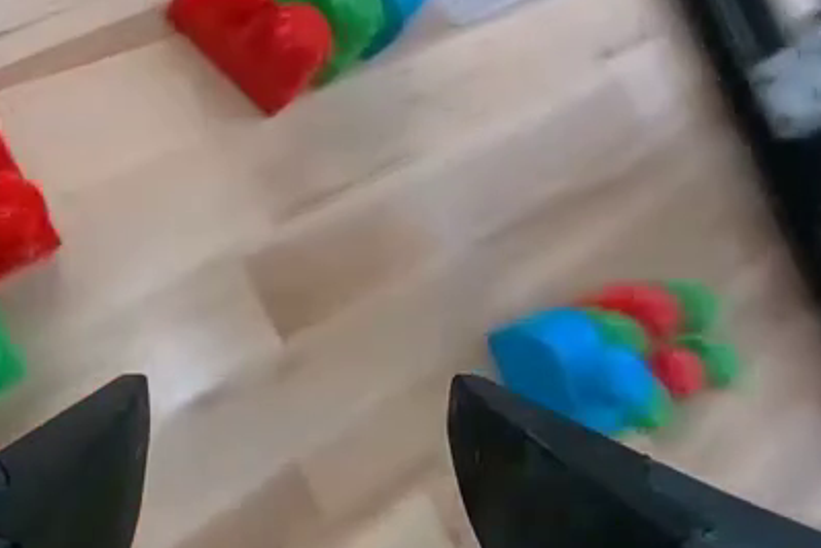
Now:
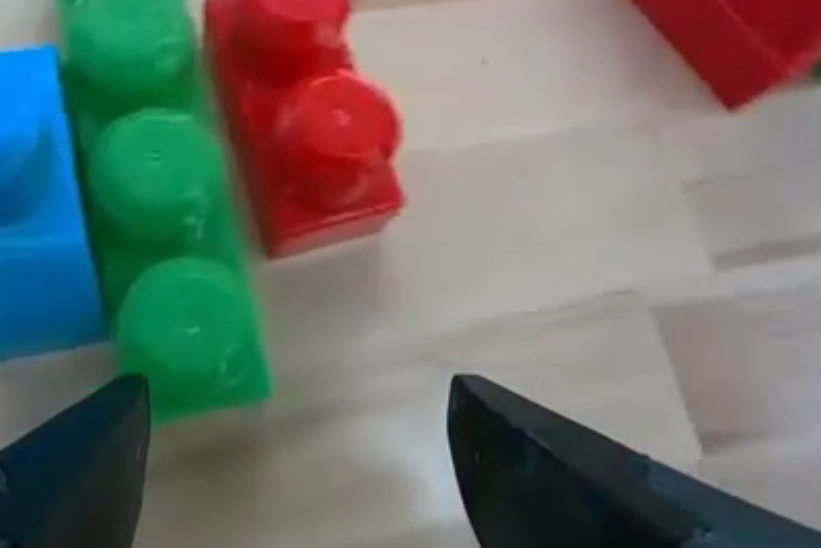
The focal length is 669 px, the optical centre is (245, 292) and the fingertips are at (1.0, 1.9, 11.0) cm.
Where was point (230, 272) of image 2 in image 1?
out of view
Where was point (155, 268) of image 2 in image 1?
out of view
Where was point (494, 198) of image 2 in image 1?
[126, 213]
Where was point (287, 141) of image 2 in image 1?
out of view
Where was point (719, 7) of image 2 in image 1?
[244, 56]
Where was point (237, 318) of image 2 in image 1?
out of view
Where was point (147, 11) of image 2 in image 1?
out of view
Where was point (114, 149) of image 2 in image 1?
out of view
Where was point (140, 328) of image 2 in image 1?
out of view
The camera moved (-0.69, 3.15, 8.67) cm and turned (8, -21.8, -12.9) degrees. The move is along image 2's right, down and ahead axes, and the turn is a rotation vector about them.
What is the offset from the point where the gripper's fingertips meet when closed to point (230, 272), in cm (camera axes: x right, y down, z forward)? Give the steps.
Match in image 1: out of view, so can't triangulate
Depth by eye ~ 13.0 cm
Right of the camera = (x - centre x) * depth / focal length = (230 - 245) * 13.0 / 669 = -0.3 cm
Down from the camera = (y - centre y) * depth / focal length = (272 - 292) * 13.0 / 669 = -0.4 cm
Offset = (right, down, depth) - fingertips = (-0.3, -0.4, 13.0) - (1.0, 1.9, 11.0) = (-1.3, -2.3, 2.0) cm
Would the fingertips close on that exact spot? no
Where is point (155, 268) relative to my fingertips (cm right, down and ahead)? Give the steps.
Match in image 1: out of view, so can't triangulate
Depth by eye ~ 12.8 cm
Right of the camera = (x - centre x) * depth / focal length = (155 - 245) * 12.8 / 669 = -1.7 cm
Down from the camera = (y - centre y) * depth / focal length = (268 - 292) * 12.8 / 669 = -0.5 cm
Offset = (right, down, depth) - fingertips = (-1.7, -0.5, 12.8) - (1.0, 1.9, 11.0) = (-2.7, -2.4, 1.8) cm
Would the fingertips close on that exact spot? no
